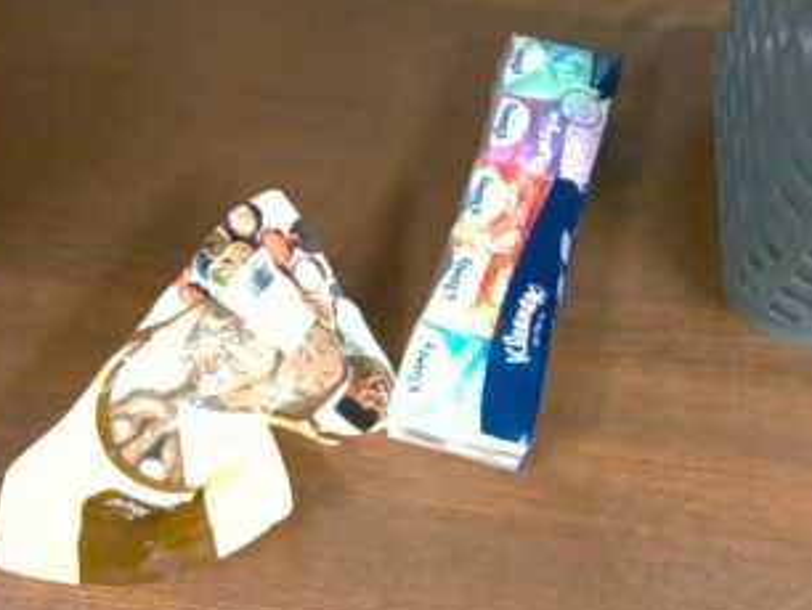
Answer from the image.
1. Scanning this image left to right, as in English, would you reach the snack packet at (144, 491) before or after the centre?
before
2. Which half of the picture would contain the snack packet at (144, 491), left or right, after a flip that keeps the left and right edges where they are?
left
